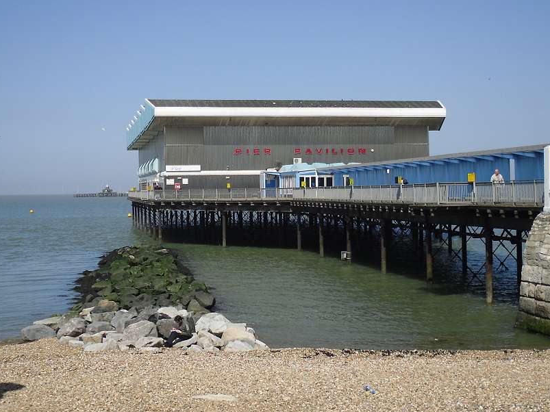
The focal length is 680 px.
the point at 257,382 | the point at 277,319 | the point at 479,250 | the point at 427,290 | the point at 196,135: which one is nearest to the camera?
the point at 257,382

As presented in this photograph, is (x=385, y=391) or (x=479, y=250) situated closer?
(x=385, y=391)

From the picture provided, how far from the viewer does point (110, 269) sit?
33886mm

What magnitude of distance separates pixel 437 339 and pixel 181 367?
7.49 m

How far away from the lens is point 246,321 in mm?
21838

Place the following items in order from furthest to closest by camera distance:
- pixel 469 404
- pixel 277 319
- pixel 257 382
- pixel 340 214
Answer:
1. pixel 340 214
2. pixel 277 319
3. pixel 257 382
4. pixel 469 404

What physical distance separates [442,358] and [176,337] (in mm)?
6977

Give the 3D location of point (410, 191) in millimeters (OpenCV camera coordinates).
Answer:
(5644, -585, 27910)

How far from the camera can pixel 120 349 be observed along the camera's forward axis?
55.5 ft

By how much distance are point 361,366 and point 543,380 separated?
3540 millimetres

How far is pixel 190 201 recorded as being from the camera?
50.3m

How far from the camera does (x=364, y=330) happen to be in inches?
771

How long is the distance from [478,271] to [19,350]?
19739 mm

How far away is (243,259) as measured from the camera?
1591 inches

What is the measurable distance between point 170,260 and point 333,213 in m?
10.1

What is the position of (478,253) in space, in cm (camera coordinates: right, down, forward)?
(1311, 307, 4306)

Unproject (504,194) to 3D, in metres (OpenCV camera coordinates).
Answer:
(7.21, -0.36, 20.96)

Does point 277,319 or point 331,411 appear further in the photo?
point 277,319

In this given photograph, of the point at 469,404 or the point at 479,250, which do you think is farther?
the point at 479,250

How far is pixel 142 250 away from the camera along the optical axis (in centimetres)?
4170

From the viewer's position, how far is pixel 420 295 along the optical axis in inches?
989

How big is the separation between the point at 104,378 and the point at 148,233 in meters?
51.2

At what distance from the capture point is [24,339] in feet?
63.9
